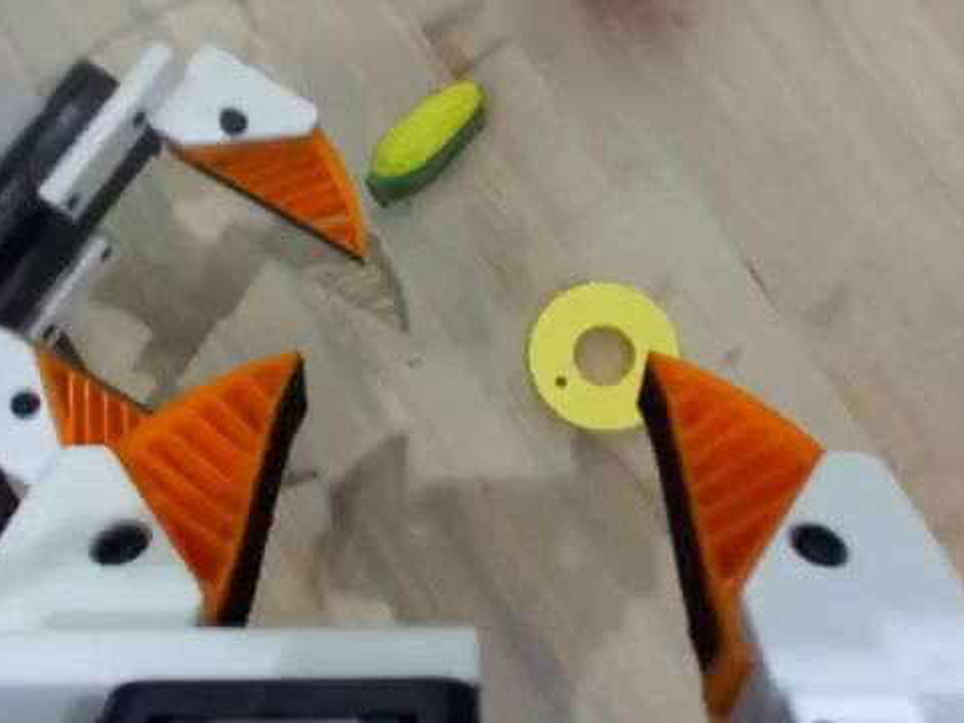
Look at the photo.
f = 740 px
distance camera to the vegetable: 43.5 centimeters
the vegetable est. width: 3.9 centimeters
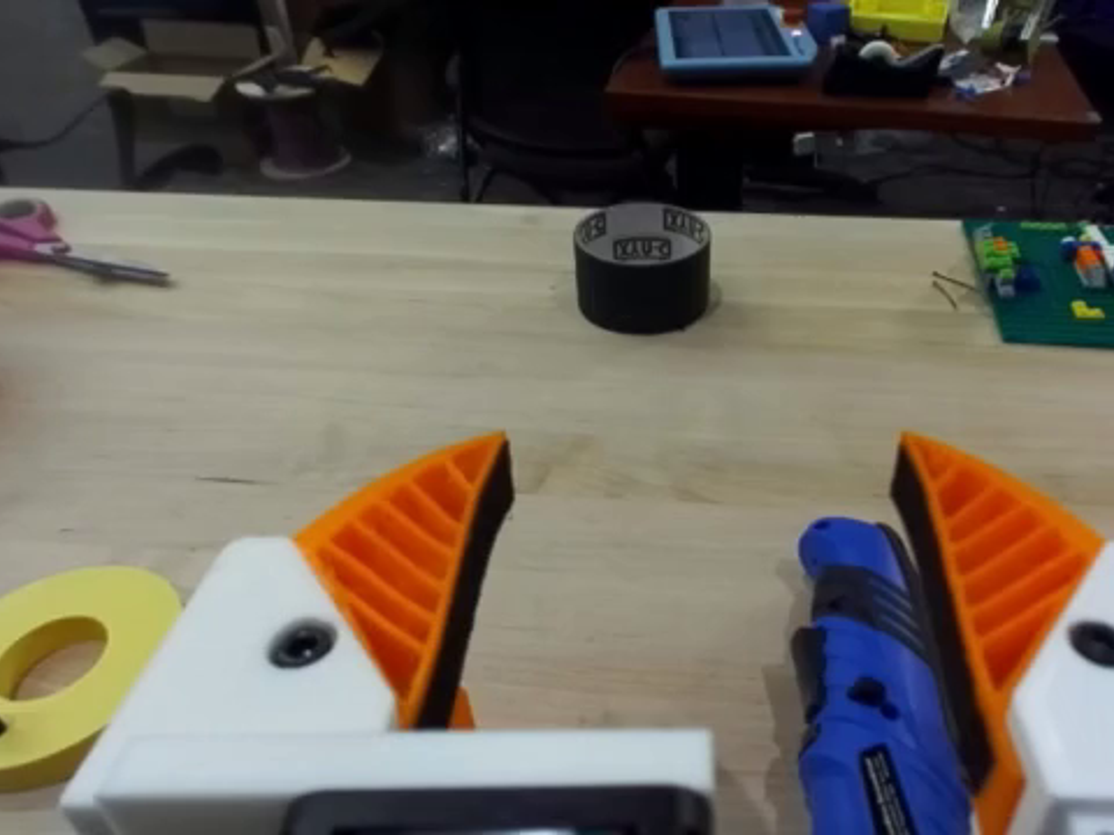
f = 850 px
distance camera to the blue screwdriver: 28.3 centimeters
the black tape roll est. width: 7.8 centimeters
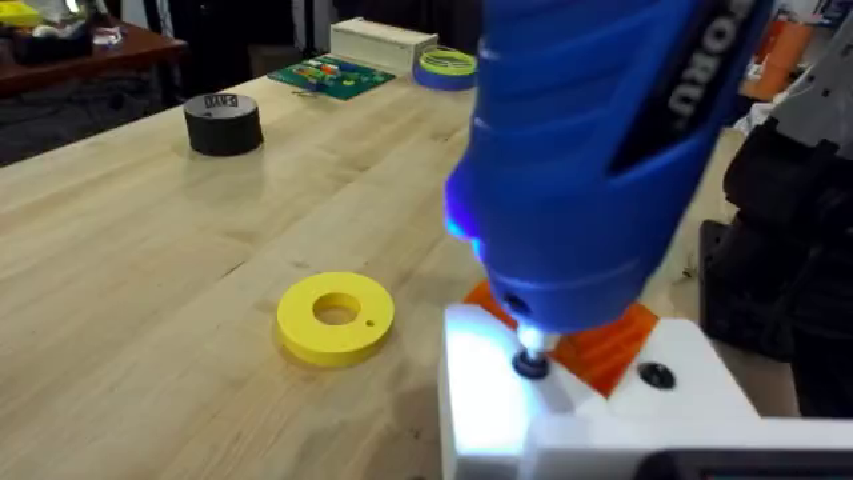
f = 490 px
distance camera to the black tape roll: 55.7 centimeters
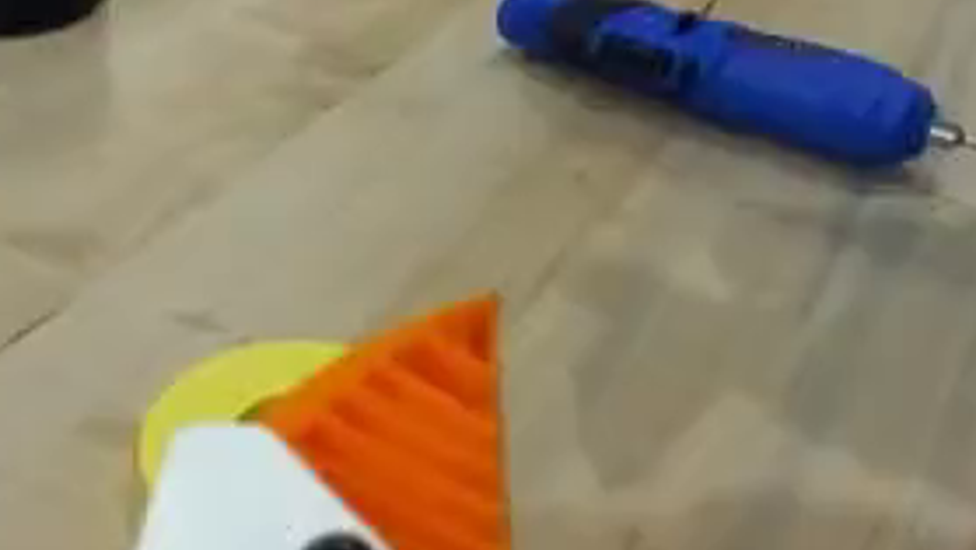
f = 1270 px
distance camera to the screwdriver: 55.9 centimeters
